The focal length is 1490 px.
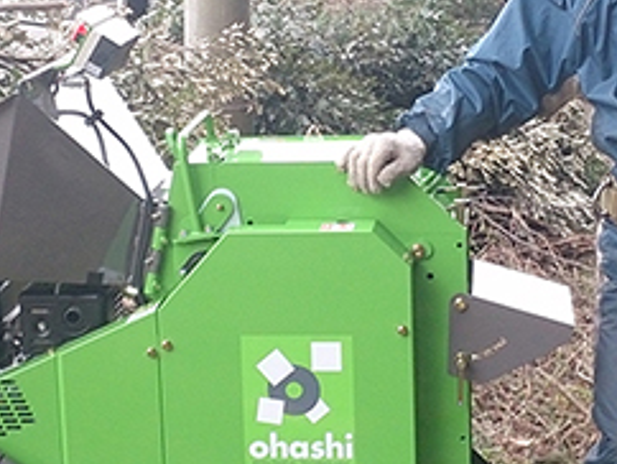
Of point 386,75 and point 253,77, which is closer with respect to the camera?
point 253,77

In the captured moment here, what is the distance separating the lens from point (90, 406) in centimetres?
316

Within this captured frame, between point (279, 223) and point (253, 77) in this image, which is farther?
point (253, 77)

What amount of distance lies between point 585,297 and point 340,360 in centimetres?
336

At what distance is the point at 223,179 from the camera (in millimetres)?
3171

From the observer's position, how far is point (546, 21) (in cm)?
311

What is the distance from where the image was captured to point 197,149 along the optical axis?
3.29 meters

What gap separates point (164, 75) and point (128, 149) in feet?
10.3

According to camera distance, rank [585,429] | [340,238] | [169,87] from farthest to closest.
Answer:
[169,87]
[585,429]
[340,238]

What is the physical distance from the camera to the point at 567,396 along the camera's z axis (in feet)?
16.9

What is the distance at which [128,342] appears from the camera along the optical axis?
3.11 m

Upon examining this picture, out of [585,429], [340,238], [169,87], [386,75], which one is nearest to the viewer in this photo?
[340,238]

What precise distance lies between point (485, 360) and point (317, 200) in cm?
49

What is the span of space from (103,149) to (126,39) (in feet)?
0.90

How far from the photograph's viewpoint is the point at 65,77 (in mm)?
3383

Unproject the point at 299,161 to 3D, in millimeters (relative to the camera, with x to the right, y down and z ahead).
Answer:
(-19, -149, 3144)

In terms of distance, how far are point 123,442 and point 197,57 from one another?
11.6 feet

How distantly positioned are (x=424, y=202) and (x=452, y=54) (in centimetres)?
529

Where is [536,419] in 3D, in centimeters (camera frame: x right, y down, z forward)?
(80, 65, 518)

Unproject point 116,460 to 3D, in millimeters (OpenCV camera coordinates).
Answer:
(-410, 486, 3176)

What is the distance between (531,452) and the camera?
16.2ft

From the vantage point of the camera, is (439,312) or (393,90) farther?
(393,90)

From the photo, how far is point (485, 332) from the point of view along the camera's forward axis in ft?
10.2
